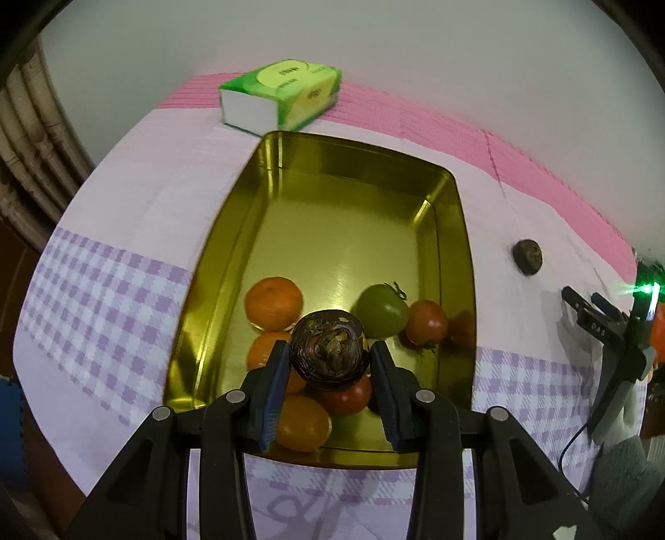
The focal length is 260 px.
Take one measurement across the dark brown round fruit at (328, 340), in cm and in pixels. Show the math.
Real span ~ 3.9 cm
Opposite edges: (328, 309), (330, 391)
Span in the image = sqrt((330 - 328)**2 + (391 - 309)**2) = 82 px
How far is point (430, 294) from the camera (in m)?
0.204
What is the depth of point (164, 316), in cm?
16.7
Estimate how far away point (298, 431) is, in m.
0.123
